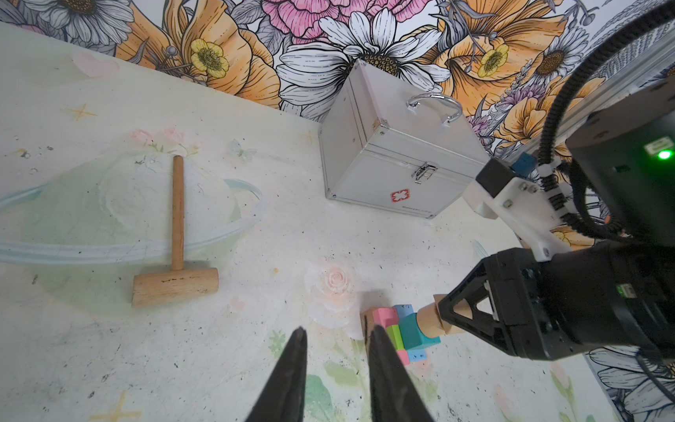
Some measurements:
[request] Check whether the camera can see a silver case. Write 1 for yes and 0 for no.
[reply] 1
